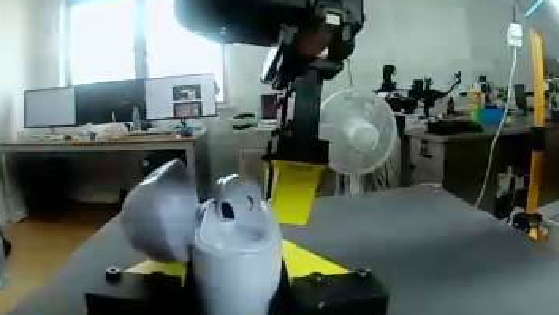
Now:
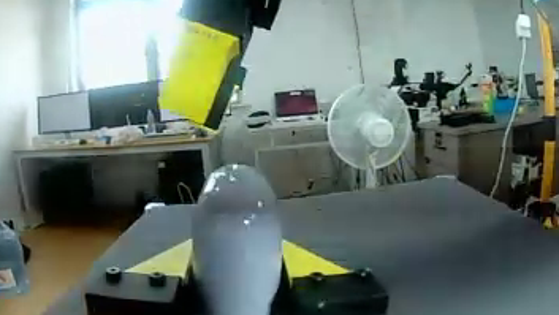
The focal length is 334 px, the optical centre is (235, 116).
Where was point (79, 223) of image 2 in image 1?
[62, 220]
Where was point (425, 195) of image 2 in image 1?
[412, 202]
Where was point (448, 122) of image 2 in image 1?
[435, 130]
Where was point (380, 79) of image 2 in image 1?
[368, 84]
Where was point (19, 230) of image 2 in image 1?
[1, 223]
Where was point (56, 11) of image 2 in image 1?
[46, 5]
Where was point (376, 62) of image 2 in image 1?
[364, 68]
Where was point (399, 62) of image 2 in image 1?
[388, 68]
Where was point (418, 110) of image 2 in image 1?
[405, 116]
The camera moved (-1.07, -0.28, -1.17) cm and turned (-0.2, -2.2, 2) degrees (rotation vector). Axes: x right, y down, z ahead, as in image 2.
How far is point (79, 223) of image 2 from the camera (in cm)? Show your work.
Same point in image 1: (62, 220)
Lens distortion: too large to triangulate
Depth ≈ 264.8 cm
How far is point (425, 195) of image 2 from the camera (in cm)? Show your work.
Same point in image 1: (412, 202)
Lens distortion: too large to triangulate
Depth ≈ 56.5 cm
